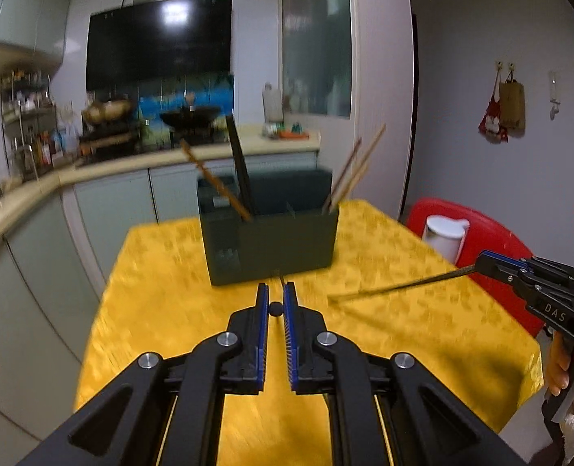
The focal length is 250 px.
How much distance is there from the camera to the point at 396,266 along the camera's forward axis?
0.445m

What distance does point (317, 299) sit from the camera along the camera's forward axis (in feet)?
1.219

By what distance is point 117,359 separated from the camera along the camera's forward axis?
0.238 metres

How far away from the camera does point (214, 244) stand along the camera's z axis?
13.58 inches

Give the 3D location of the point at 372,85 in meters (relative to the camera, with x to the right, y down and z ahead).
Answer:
(0.328, -0.549, 0.781)

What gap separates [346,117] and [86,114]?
117.0cm

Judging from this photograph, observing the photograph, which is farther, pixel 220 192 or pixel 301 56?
pixel 301 56

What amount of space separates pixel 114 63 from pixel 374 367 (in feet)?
5.160

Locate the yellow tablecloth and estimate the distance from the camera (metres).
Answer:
(160, 285), 0.378 metres

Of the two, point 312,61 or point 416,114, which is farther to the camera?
point 416,114

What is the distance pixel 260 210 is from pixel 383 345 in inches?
10.53

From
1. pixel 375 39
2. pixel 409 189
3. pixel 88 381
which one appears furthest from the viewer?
pixel 409 189

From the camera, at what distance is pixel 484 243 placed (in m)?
0.675

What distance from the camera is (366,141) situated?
0.883 metres

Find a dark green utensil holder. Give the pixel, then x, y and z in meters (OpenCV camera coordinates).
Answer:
(269, 245), at (-0.026, 0.019, 0.374)

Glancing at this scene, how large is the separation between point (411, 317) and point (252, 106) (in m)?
1.494

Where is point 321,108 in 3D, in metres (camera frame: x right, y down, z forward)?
(0.165, -0.568, 1.042)

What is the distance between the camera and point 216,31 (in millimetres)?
1014

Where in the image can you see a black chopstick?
(275, 308)

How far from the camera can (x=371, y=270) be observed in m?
0.435
